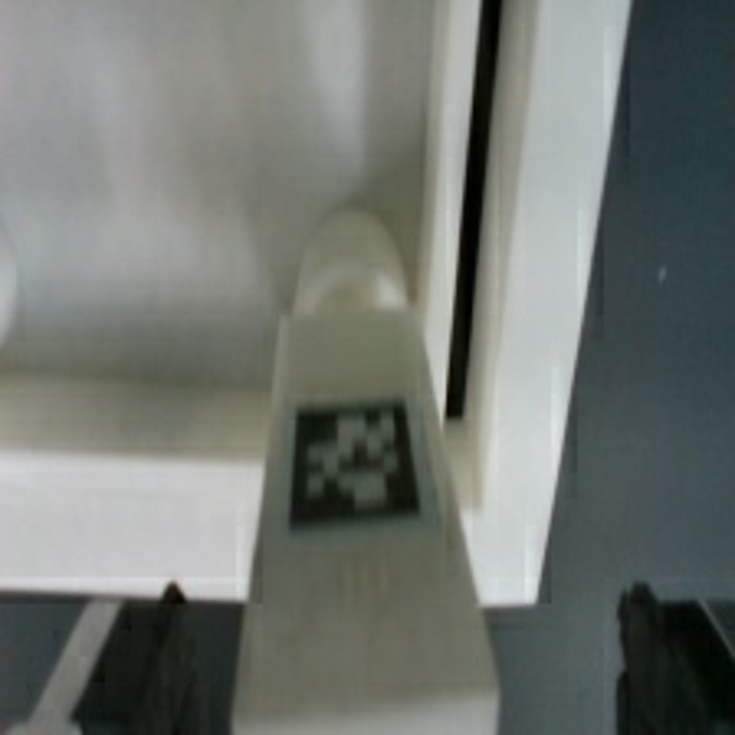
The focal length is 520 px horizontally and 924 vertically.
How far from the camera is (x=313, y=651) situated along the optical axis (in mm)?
66

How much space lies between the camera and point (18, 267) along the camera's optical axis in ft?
0.494

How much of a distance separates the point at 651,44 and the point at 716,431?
8.0 centimetres

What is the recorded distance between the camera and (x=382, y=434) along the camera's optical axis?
90 mm

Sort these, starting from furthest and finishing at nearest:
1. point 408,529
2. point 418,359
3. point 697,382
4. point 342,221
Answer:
point 697,382
point 342,221
point 418,359
point 408,529

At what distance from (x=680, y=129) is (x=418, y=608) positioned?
0.127 m

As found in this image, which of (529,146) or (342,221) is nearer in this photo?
(529,146)

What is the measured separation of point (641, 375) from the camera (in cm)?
16.8

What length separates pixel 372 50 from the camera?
0.452 feet

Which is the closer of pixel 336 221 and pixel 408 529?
pixel 408 529

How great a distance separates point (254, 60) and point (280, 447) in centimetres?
7.4

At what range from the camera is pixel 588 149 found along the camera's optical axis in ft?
0.397

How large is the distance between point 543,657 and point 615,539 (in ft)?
0.122

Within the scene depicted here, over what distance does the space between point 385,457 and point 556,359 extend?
0.067 metres

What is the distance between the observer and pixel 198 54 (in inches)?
5.39

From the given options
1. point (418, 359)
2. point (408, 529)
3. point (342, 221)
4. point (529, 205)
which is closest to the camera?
point (408, 529)

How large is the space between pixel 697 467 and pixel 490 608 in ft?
0.247

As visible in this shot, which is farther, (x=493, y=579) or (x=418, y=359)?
(x=493, y=579)

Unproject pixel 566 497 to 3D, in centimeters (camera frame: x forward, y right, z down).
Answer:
(17.9, 6.7, 2.6)

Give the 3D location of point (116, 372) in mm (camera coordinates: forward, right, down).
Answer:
(159, -79, 2)

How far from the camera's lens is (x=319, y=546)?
0.076 metres

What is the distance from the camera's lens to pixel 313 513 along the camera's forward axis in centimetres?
8.0

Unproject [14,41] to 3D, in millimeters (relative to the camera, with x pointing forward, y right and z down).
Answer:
(135, -93, -47)
